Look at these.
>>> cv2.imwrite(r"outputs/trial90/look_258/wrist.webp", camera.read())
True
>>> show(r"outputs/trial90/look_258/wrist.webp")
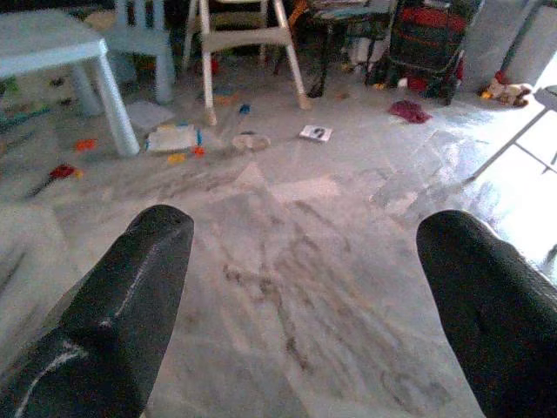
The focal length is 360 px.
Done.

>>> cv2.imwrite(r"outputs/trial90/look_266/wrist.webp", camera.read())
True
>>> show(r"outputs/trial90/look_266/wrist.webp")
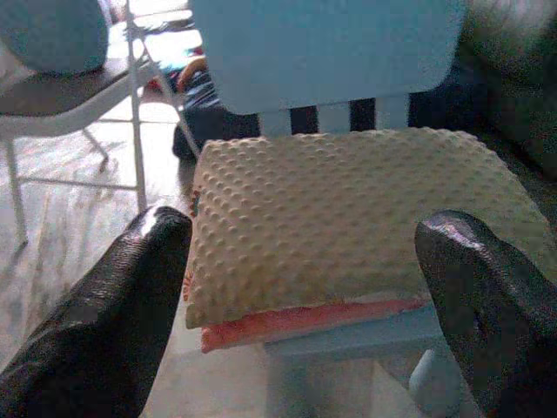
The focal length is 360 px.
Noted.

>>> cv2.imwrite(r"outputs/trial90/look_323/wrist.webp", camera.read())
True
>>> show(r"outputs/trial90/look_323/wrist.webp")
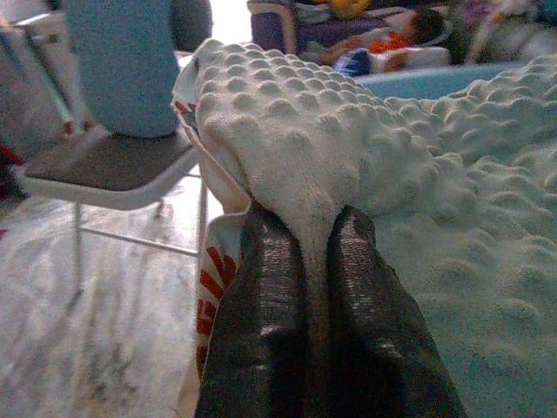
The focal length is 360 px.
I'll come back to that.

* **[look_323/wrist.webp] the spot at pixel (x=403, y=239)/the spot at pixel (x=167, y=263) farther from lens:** spot at pixel (x=167, y=263)
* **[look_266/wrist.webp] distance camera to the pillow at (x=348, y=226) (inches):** 15
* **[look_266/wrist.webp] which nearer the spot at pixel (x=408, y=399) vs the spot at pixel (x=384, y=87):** spot at pixel (x=384, y=87)
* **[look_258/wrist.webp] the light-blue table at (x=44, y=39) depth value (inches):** 45
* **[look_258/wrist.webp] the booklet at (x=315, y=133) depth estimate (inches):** 65
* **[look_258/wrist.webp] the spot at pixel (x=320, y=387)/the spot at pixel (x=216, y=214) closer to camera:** spot at pixel (x=320, y=387)
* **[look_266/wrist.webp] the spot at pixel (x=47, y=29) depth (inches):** 31
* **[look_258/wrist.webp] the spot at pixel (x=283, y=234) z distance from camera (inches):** 46
